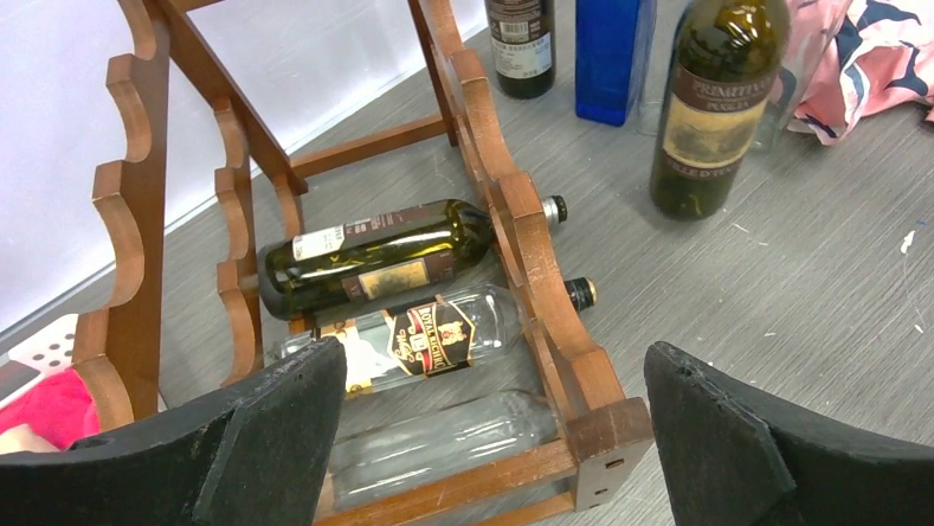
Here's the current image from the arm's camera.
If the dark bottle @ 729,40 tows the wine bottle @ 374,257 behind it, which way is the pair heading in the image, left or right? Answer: right
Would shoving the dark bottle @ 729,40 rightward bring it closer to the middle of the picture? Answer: no
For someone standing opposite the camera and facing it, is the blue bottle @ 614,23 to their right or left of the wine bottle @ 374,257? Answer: left
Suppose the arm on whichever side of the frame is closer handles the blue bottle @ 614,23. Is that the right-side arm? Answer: yes
